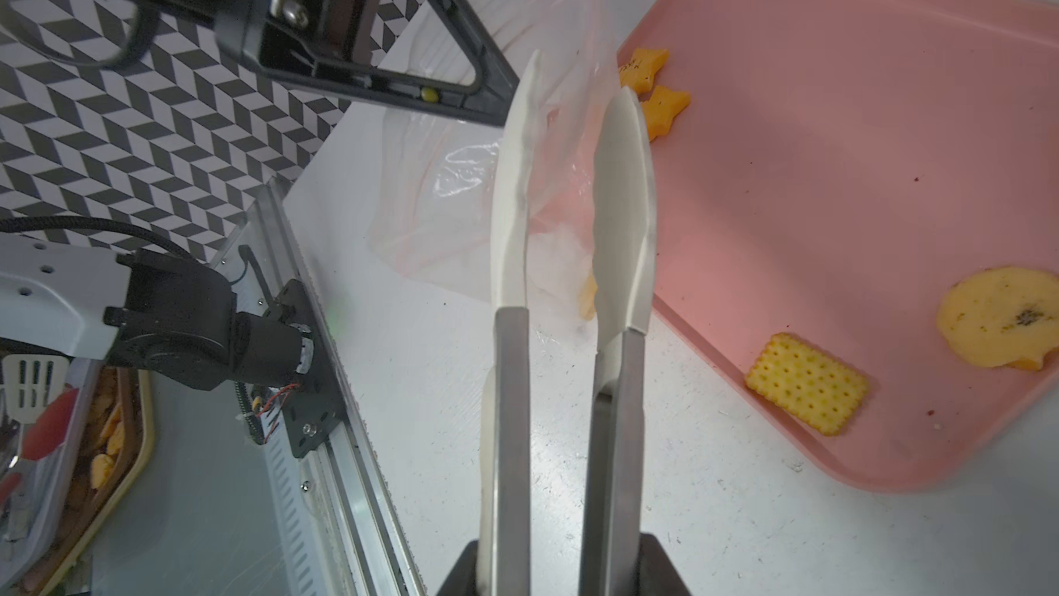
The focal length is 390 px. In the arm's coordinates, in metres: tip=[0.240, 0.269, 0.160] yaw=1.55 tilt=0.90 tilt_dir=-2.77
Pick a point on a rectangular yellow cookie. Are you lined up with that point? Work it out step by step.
Rectangular yellow cookie: at (797, 375)
Going straight down, the gripper lands at: (549, 562)
Error right in the picture ≈ 0.080 m
Error up in the picture ≈ 0.067 m
Picture right, in the arm's axes = (cos(yaw), sin(yaw)) = (cos(1.55), sin(1.55)) = (0.021, 1.000)
Picture up, in the arm's axes = (-sin(yaw), cos(yaw)) = (-1.000, 0.021)
Move = error right · picture right + error up · picture up = 0.080 · (0.021, 1.000) + 0.067 · (-1.000, 0.021) = (-0.065, 0.081) m
New position = tip + move = (0.240, 0.269) + (-0.065, 0.081) = (0.175, 0.350) m
Length of the move = √((-0.065)² + 0.081²) = 0.104 m
Lined up (within 0.02 m)? 0.104 ≥ 0.02, so no
